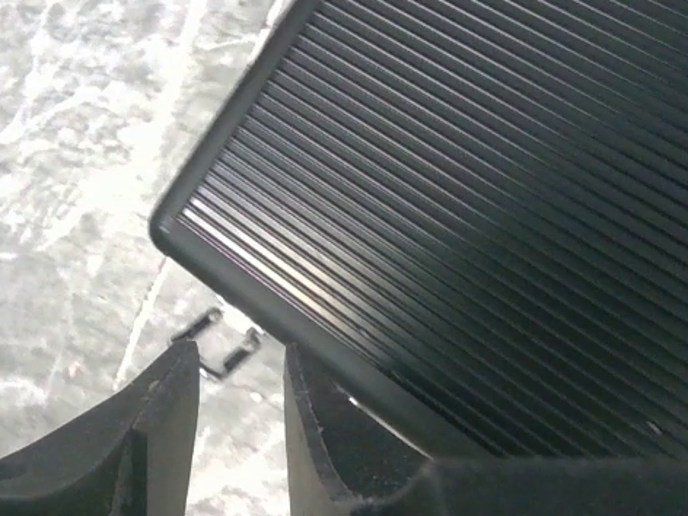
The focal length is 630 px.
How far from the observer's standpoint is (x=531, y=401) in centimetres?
20.7

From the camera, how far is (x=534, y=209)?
21.5cm

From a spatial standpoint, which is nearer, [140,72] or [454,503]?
[454,503]

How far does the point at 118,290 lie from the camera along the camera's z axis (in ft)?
1.010

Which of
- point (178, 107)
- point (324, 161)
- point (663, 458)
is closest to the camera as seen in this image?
point (663, 458)

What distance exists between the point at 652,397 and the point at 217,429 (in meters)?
0.180

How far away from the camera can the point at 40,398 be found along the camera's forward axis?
30.9 centimetres

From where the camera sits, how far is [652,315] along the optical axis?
0.671 ft

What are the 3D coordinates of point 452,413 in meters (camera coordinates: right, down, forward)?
(0.035, 0.051, 0.211)

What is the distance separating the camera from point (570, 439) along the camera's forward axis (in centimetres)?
20.4

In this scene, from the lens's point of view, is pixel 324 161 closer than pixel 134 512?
No

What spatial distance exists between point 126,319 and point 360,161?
15.2 cm

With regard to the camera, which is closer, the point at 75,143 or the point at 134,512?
the point at 134,512

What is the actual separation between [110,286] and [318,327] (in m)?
0.140

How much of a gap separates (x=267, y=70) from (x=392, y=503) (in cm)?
22.1

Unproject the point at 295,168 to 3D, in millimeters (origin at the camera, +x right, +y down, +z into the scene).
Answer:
(-19, -33, 233)

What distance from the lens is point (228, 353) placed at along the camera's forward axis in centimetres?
29.4

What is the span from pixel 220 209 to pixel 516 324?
0.112 metres

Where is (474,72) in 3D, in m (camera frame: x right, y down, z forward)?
(0.043, -0.063, 0.225)

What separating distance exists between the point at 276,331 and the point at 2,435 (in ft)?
0.622

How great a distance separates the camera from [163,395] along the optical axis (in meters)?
0.102

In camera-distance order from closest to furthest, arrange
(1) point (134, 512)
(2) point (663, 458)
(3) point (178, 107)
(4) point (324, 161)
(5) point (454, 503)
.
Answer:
(5) point (454, 503) < (1) point (134, 512) < (2) point (663, 458) < (4) point (324, 161) < (3) point (178, 107)

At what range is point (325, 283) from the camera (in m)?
0.225
